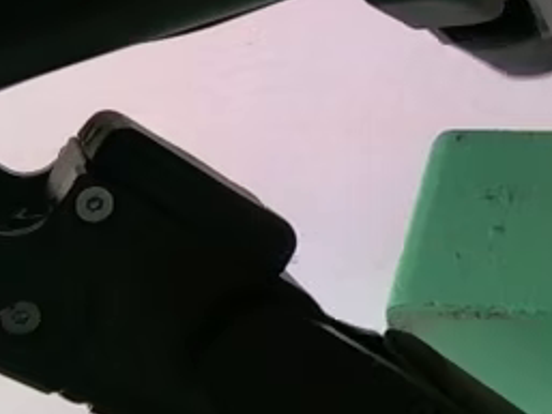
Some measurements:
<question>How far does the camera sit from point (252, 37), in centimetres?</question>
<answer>32.1</answer>
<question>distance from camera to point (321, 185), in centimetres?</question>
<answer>24.7</answer>
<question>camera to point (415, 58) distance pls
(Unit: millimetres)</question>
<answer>287</answer>
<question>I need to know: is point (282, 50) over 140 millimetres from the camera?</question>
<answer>Yes.</answer>
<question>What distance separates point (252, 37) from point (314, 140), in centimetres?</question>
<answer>7.5</answer>
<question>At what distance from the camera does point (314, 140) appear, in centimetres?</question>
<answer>26.5</answer>
